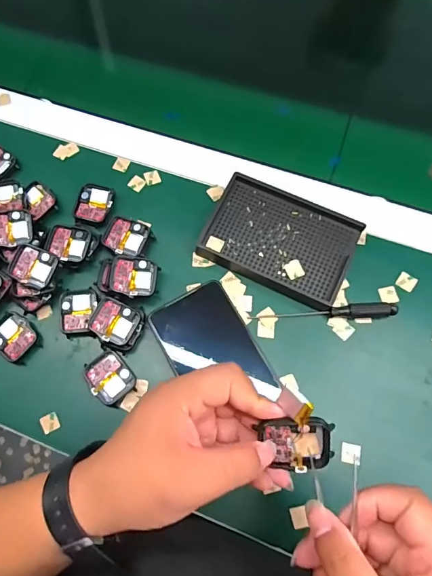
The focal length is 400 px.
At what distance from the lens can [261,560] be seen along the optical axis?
11.84 inches

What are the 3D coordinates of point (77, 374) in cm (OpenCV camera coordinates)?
(-13.2, 8.1, 36.5)

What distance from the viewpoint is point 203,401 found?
0.25 m

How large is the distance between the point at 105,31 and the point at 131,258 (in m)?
0.76

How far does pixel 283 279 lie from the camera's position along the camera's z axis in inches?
15.39

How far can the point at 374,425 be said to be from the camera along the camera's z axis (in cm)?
37.6

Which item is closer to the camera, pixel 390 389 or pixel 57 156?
pixel 390 389

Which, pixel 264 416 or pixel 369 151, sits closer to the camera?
pixel 264 416

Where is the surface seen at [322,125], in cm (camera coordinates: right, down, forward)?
(11.7, -18.4, 47.6)

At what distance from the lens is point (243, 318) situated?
387mm

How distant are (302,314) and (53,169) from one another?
0.30m

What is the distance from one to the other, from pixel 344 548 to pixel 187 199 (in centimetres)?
32.5

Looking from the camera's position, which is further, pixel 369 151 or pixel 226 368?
pixel 369 151

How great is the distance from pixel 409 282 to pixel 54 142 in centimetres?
39.6

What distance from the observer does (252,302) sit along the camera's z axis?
0.40 meters

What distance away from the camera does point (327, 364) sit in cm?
38.7

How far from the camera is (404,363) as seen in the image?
0.39 metres

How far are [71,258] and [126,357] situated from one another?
0.11 m

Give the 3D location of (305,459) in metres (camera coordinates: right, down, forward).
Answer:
(0.055, 0.109, 0.265)

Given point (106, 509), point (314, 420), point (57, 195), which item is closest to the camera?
point (106, 509)

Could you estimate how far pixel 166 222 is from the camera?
418mm

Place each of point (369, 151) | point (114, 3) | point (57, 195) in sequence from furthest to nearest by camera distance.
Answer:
point (114, 3), point (369, 151), point (57, 195)

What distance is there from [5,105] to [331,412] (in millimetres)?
485
